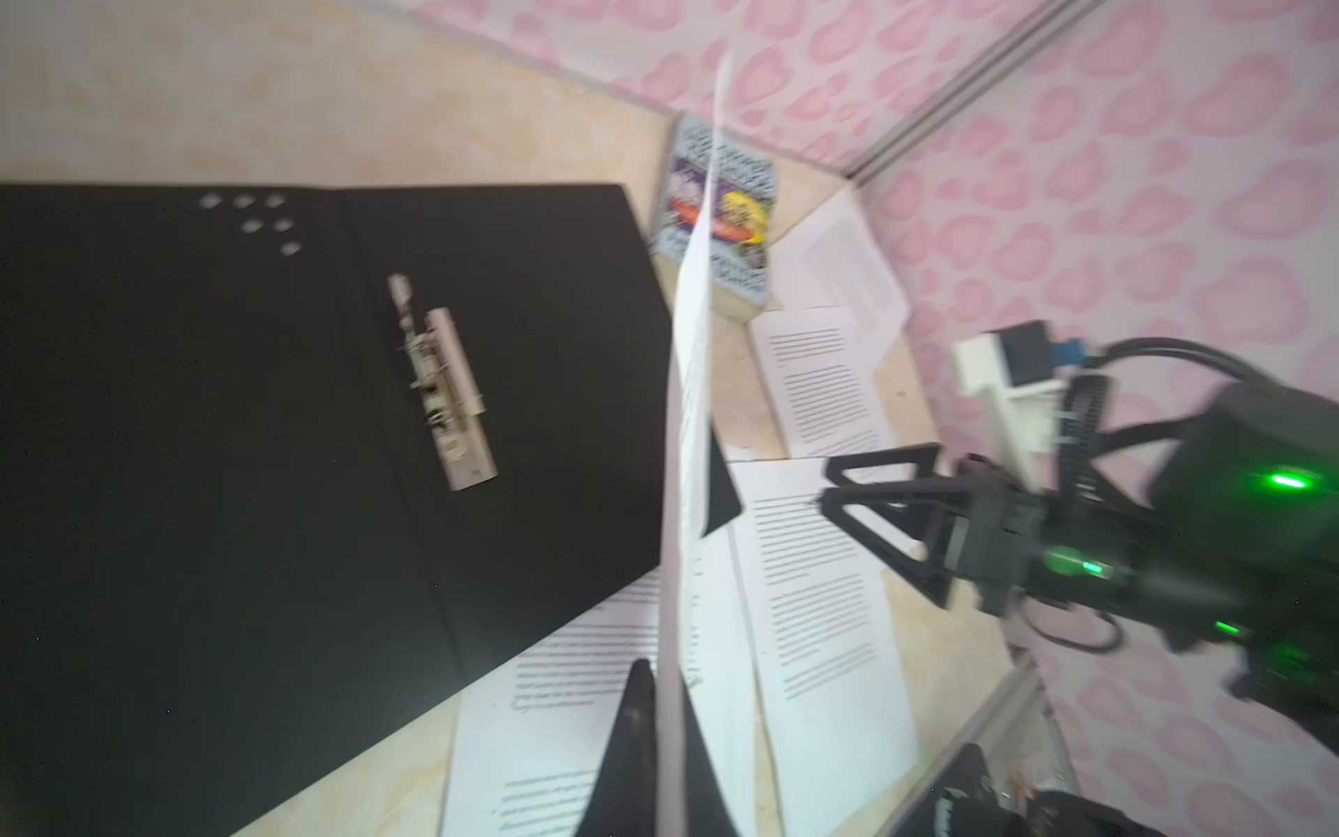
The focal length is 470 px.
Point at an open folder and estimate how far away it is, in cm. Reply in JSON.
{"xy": [217, 434], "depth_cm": 24.3}
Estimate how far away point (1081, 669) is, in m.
0.630
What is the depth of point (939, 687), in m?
0.528
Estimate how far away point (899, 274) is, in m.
0.765
